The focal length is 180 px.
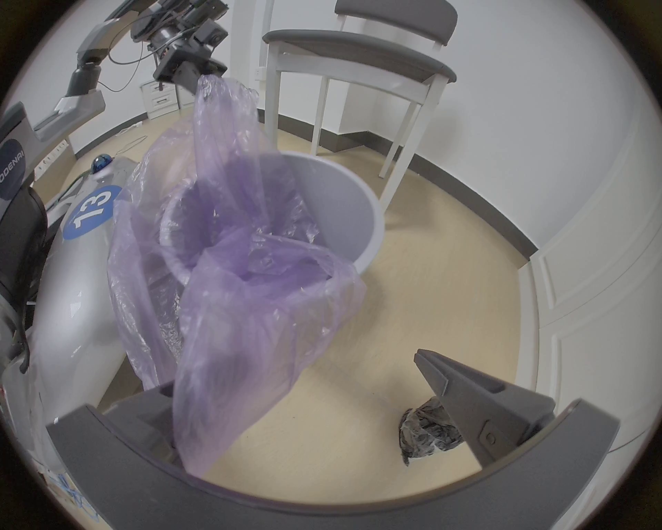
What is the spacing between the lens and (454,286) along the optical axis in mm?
463

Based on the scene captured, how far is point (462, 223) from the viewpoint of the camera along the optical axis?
0.68m

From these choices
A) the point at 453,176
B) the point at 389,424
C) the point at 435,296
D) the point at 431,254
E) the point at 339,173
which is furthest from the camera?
the point at 453,176

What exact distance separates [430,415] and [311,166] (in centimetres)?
39.3

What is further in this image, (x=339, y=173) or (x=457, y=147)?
(x=457, y=147)

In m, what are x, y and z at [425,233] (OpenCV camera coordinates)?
(0.328, -0.113, 0.570)

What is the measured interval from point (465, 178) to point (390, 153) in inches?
17.28

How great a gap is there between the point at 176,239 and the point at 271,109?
0.39m

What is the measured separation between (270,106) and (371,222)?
1.298ft

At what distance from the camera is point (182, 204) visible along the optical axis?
5.48 inches

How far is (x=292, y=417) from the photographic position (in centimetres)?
24.1

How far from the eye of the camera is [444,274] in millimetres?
481

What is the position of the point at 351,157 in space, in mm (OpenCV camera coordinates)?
(102, -534, 798)

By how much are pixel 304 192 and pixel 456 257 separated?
55.1 cm

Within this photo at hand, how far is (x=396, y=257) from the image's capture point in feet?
1.57

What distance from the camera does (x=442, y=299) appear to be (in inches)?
16.90

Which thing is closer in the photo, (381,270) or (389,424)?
(389,424)

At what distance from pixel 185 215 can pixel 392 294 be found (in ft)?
1.35

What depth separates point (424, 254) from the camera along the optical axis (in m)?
0.51

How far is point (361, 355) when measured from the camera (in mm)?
322

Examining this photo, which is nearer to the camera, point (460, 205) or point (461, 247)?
point (461, 247)

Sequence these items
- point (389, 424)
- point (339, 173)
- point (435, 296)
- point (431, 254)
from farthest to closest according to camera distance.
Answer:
point (431, 254) → point (435, 296) → point (389, 424) → point (339, 173)

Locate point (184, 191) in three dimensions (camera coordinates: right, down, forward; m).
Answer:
(-0.151, -0.076, 0.144)
